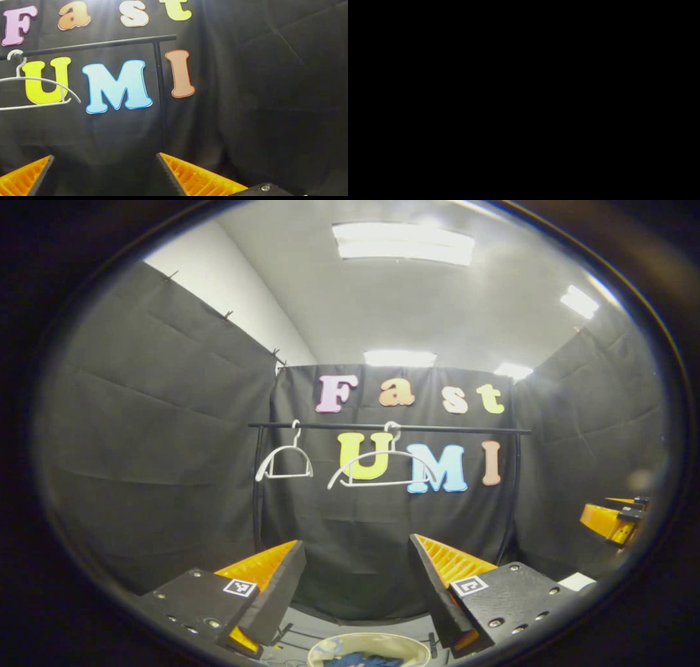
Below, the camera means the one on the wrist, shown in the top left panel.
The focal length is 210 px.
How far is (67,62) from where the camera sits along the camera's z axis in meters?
1.020

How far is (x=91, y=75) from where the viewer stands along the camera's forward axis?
102.6 centimetres

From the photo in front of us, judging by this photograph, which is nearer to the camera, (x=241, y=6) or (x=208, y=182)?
(x=208, y=182)

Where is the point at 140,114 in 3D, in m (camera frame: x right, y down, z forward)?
(-0.169, 0.100, 1.066)

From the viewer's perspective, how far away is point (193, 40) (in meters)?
1.219

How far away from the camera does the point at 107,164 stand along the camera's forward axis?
3.249 feet

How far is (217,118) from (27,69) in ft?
3.841

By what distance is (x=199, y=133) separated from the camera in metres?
1.210

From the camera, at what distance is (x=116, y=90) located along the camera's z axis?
104.2 cm

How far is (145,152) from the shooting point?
1.072 metres

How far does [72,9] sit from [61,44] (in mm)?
291

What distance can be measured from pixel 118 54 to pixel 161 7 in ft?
1.526

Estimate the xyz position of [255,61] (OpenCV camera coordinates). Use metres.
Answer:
(0.407, -0.175, 0.932)

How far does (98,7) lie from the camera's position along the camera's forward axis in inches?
43.58

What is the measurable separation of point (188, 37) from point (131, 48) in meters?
0.360

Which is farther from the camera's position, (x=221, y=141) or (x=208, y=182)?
(x=221, y=141)

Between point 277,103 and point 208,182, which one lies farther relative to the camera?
point 277,103

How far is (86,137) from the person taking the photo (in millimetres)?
970

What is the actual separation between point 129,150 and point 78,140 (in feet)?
0.899

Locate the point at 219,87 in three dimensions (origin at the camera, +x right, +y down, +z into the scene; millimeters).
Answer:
(267, -63, 1188)

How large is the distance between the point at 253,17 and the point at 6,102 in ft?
4.711

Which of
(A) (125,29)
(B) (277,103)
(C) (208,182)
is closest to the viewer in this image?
(C) (208,182)

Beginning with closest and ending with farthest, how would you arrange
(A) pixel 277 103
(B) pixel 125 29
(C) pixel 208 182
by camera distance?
1. (C) pixel 208 182
2. (A) pixel 277 103
3. (B) pixel 125 29
